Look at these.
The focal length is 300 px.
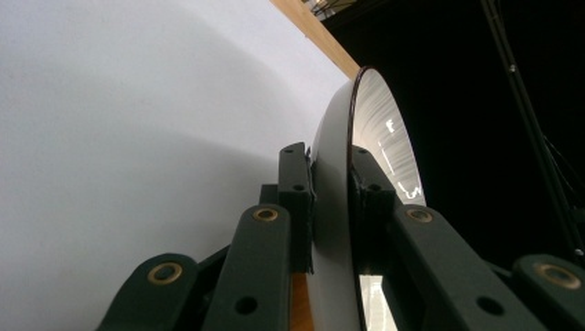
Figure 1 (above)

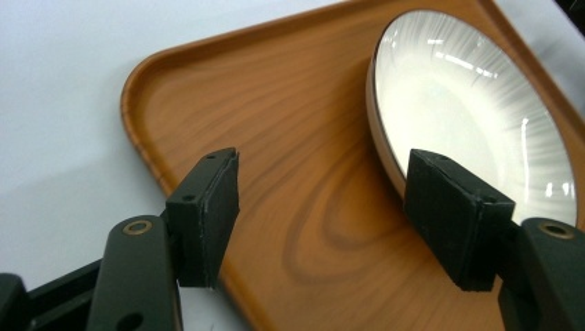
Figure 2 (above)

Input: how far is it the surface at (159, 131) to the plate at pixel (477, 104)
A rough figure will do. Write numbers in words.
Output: Twenty-four centimetres
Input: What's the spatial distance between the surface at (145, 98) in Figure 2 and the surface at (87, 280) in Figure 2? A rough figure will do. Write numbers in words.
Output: Nine centimetres
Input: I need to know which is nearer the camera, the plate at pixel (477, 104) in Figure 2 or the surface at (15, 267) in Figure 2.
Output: The surface at (15, 267) in Figure 2
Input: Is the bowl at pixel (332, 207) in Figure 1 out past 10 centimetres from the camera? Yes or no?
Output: No
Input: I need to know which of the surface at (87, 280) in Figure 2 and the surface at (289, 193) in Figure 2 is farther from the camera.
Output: The surface at (289, 193) in Figure 2
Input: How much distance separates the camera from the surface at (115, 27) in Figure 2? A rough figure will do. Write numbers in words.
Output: Fifteen centimetres
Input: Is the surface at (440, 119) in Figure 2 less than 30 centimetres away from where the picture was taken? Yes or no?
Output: Yes
